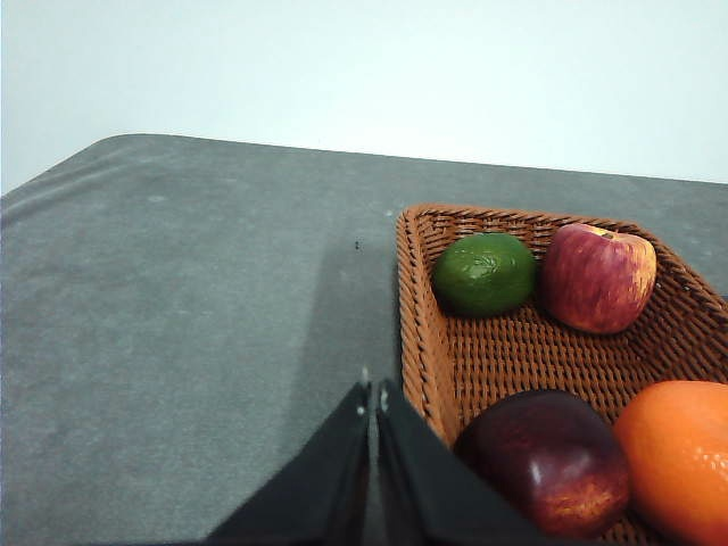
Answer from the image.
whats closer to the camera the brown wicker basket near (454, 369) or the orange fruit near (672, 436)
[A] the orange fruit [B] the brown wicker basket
[A] the orange fruit
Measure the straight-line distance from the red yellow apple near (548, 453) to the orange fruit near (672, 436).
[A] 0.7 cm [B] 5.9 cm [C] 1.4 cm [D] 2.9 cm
[B] 5.9 cm
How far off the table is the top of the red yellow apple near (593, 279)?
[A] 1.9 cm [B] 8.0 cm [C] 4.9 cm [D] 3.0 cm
[B] 8.0 cm
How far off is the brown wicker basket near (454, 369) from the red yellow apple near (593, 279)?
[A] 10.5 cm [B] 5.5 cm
[A] 10.5 cm
